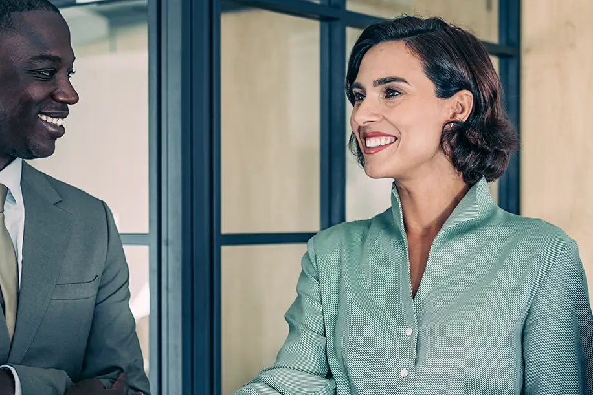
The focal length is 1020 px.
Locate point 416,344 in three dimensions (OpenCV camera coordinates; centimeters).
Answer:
(20, 25, 171)

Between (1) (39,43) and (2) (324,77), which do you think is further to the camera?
(2) (324,77)

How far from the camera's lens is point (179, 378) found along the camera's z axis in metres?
2.31

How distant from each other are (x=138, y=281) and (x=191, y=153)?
337 millimetres

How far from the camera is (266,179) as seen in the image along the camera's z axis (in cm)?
264

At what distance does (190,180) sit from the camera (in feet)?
7.69

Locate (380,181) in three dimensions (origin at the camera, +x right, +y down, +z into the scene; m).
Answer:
(0.25, -0.05, 3.11)

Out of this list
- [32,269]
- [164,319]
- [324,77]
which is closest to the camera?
[32,269]

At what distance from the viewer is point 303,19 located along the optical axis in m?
2.75

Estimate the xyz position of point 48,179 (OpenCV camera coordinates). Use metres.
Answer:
(-0.46, -0.03, 1.87)

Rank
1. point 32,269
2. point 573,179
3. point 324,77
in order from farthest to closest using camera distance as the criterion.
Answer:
point 573,179, point 324,77, point 32,269

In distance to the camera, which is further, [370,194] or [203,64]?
[370,194]

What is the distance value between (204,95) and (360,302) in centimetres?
80

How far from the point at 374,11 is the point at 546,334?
1557 millimetres

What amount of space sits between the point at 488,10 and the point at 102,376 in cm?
225

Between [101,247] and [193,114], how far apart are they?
603 millimetres

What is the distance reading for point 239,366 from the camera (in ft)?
8.47

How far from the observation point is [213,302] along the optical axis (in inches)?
93.8

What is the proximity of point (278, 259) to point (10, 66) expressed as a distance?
1090 millimetres

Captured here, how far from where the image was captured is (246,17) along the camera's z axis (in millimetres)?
2542

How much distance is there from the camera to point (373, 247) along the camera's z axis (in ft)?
5.99

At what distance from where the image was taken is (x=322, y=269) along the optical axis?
72.7 inches
